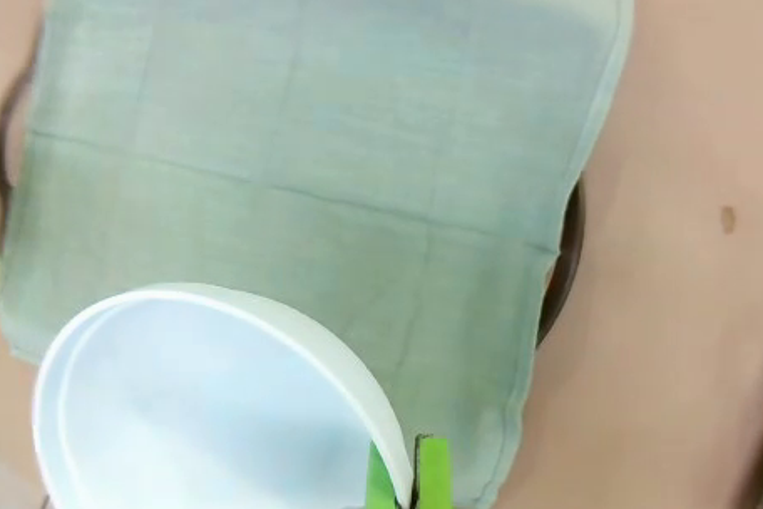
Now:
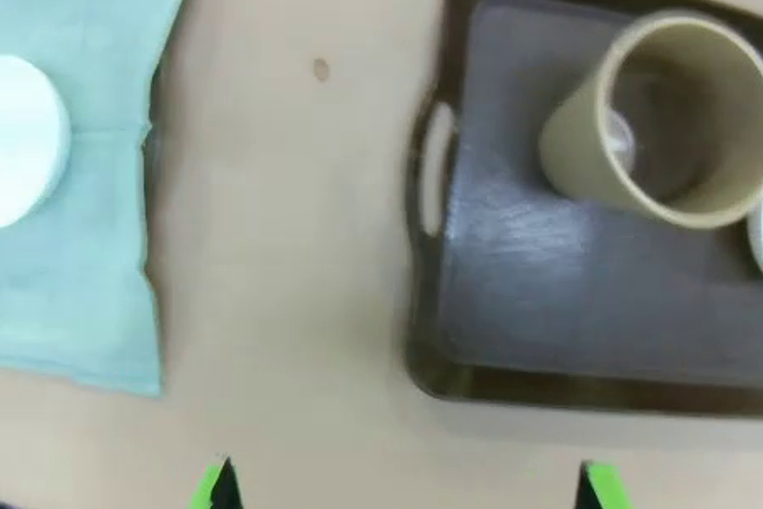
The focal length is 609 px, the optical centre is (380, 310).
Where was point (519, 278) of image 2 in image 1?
out of view
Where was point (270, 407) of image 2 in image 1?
out of view
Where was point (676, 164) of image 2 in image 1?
out of view
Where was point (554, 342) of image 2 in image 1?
out of view
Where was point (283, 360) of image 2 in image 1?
[617, 508]
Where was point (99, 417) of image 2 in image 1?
out of view
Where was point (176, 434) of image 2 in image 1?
out of view
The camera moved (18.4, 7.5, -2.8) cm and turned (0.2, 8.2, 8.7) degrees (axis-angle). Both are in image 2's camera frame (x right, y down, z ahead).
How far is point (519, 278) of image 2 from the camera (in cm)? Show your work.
Match in image 1: out of view, so can't triangulate
Depth by eye ~ 38.1 cm
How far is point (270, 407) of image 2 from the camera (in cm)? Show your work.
Match in image 1: out of view, so can't triangulate
Depth by eye ~ 41.6 cm
